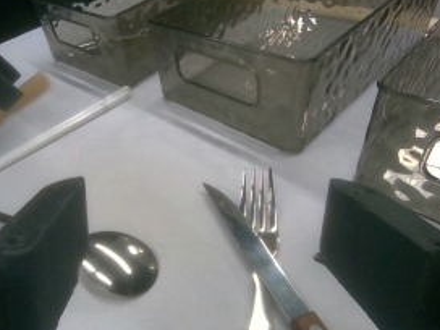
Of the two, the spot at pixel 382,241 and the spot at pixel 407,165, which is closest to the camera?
spot at pixel 382,241
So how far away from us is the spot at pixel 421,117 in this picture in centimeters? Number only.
19.2
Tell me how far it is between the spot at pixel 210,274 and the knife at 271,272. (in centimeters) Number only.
3.4
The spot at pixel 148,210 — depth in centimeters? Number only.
24.0
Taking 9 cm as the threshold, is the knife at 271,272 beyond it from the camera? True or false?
true
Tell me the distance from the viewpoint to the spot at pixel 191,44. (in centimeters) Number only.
27.5
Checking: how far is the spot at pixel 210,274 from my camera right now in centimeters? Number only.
20.3
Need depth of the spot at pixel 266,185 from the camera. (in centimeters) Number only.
25.5
